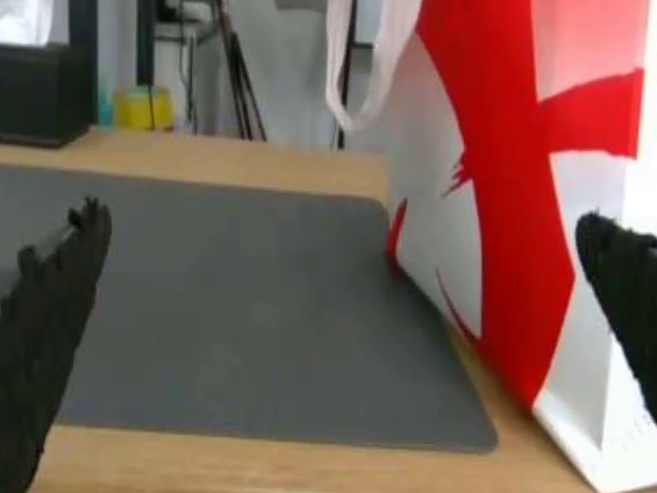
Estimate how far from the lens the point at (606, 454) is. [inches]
Roughly 11.4 inches from the viewpoint.

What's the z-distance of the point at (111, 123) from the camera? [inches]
Looks like 42.7 inches.

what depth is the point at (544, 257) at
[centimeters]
I'd estimate 29.6 centimeters.

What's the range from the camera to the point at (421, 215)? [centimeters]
Somewhere near 39.1 centimeters.

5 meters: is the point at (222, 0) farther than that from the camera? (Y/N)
N

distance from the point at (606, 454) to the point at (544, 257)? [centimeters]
About 8.0 centimeters, straight-line.

